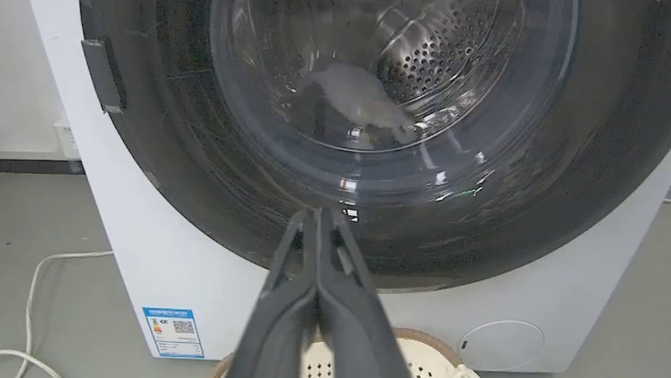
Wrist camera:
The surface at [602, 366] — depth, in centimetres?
Approx. 65.4 cm.
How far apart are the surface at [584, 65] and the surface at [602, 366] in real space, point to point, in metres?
Approx. 0.532 m.
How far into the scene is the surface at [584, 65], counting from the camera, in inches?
Approx. 13.5 in.
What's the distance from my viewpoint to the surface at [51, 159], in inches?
Approx. 42.2 in.
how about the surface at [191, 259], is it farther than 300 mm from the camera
Yes.
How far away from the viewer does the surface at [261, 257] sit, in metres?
Approx. 0.446 m.
